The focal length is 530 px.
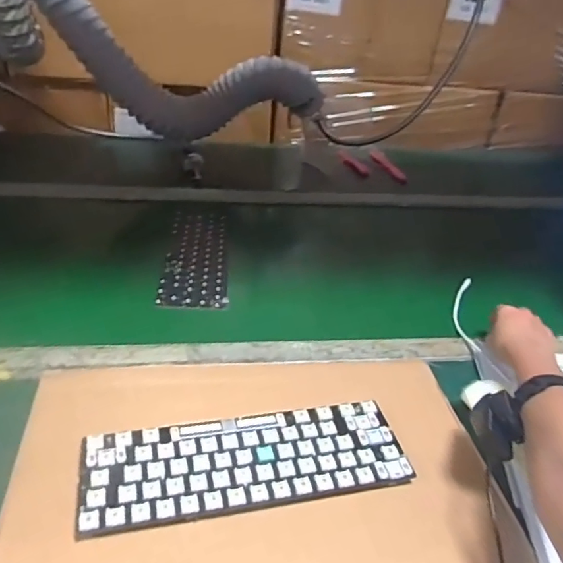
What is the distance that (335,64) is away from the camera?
1.260 metres

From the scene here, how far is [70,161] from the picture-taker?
123.3 cm

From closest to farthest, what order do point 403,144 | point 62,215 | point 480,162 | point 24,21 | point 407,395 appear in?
1. point 407,395
2. point 24,21
3. point 62,215
4. point 480,162
5. point 403,144

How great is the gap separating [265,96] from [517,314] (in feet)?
2.095

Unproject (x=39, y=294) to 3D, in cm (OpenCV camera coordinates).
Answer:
(-33.0, 1.7, 72.3)

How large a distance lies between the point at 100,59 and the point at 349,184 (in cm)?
54.0

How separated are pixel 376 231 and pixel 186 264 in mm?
503

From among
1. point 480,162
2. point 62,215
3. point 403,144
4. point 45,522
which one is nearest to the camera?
point 45,522

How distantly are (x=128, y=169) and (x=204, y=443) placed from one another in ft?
3.060

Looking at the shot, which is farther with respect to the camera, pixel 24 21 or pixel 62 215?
pixel 62 215

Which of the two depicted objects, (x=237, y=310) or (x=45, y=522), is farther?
(x=237, y=310)

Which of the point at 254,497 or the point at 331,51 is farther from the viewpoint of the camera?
the point at 331,51

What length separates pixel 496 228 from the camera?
102.0 cm

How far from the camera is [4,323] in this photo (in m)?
0.667

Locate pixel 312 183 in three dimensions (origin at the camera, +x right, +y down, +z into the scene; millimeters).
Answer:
(69, -219, 1188)

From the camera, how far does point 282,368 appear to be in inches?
23.14

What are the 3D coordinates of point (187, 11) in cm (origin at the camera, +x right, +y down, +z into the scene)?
(-21.2, -60.8, 119.6)

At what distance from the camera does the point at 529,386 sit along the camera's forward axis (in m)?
0.469

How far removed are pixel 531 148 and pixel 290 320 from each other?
0.697m

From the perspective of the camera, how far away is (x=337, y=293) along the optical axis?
4.044 ft

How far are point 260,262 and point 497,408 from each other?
85.0cm

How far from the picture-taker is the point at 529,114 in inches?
53.00

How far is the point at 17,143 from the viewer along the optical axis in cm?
118.3
